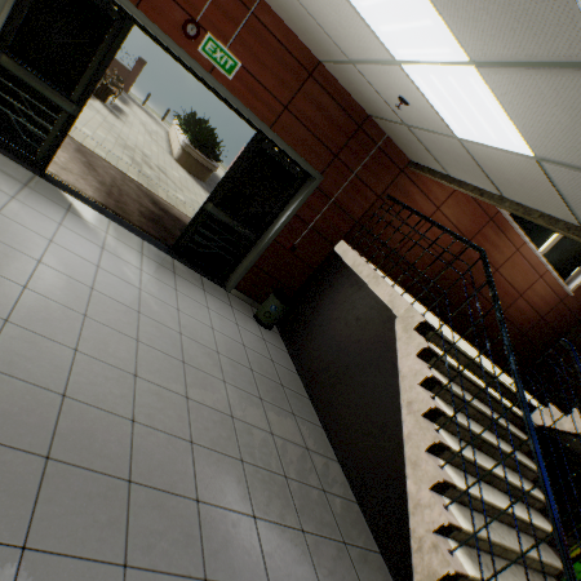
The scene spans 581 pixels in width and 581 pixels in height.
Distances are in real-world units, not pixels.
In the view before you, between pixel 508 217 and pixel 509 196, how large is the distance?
3.06 m

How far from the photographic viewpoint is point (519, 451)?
5500 millimetres

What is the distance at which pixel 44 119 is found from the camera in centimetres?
500

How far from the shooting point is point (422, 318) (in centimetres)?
471

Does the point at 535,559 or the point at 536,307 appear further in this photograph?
the point at 536,307

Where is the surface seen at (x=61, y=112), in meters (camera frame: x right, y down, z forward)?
(-2.85, -2.19, 5.02)

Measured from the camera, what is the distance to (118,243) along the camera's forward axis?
16.7 ft

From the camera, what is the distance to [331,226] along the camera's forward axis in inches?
258

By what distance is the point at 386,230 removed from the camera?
6871mm

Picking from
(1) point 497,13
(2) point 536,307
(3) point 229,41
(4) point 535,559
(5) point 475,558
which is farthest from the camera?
(2) point 536,307

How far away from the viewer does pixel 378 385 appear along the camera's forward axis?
481cm

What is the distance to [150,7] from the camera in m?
4.60

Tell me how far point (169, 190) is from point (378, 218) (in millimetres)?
7696

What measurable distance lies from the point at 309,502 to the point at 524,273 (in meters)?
6.72

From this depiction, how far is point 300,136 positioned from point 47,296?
12.8 feet

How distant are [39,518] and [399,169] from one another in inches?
240

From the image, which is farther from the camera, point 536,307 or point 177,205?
point 177,205

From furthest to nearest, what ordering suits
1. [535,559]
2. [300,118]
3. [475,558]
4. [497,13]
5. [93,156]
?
[93,156]
[300,118]
[535,559]
[475,558]
[497,13]

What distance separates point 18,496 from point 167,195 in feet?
34.2

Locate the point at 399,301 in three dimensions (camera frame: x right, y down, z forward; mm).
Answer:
(1309, 141, 5099)

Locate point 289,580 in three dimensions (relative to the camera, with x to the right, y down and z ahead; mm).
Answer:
(-11, 1932, 2704)

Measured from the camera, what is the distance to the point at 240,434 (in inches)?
144

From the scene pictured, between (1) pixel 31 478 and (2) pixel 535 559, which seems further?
(2) pixel 535 559
